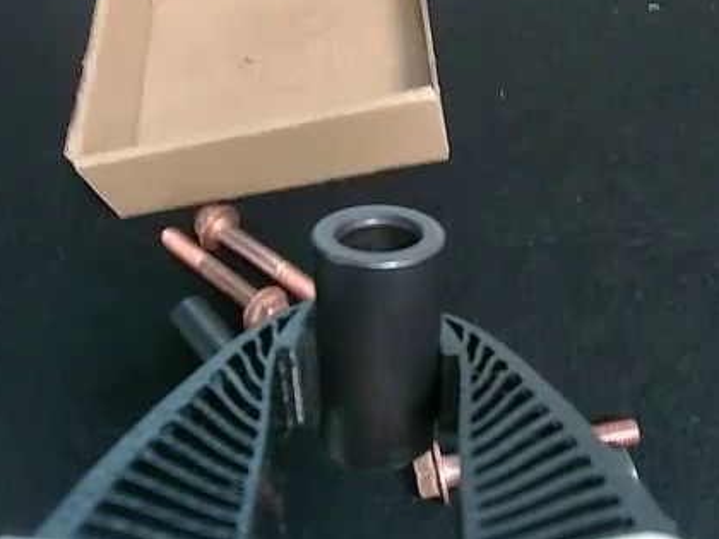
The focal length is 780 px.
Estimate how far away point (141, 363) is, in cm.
30.9
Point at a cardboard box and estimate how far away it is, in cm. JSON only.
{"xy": [259, 60], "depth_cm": 39.1}
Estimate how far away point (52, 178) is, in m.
0.375
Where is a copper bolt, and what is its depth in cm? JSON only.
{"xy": [218, 228], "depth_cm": 32.6}
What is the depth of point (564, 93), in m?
0.352
